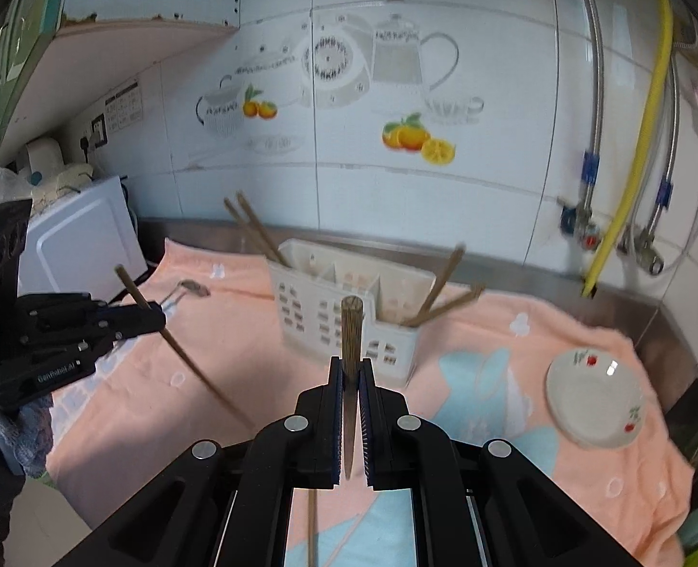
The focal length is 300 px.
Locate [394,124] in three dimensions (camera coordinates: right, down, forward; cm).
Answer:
(6.1, -21.1, 34.9)

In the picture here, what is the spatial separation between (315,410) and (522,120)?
39.5cm

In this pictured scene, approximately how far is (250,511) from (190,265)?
62.2cm

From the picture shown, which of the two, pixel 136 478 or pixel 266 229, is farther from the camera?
pixel 266 229

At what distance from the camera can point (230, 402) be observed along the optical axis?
336mm

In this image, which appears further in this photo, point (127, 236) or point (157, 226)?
point (157, 226)

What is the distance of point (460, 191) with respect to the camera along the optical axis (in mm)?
372

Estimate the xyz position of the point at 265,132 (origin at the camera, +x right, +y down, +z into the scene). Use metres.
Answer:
(-0.130, -0.238, 0.407)

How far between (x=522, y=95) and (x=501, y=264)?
243 millimetres

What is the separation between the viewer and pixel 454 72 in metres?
0.28

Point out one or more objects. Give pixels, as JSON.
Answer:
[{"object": "white appliance", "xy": [79, 250]}]

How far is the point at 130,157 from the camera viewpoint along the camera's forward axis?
1.684 feet

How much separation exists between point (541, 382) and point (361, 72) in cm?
49.6

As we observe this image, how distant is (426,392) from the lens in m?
0.35

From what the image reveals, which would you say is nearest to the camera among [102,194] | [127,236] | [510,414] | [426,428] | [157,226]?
[426,428]

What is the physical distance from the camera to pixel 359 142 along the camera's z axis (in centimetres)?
37.8

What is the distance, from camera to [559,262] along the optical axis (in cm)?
36.8

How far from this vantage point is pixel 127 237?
0.51 meters
